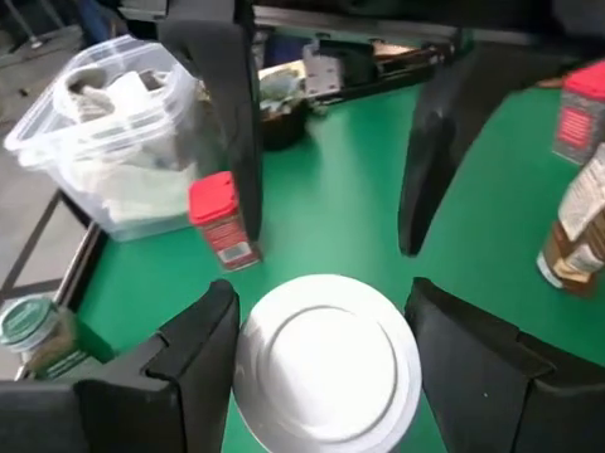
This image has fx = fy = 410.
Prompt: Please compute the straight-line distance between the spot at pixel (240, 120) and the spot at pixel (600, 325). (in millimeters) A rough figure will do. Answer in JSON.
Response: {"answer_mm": 321}

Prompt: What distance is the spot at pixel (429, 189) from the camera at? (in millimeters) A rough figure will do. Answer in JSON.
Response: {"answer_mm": 148}

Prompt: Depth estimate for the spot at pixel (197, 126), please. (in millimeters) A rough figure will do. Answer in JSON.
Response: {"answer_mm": 475}

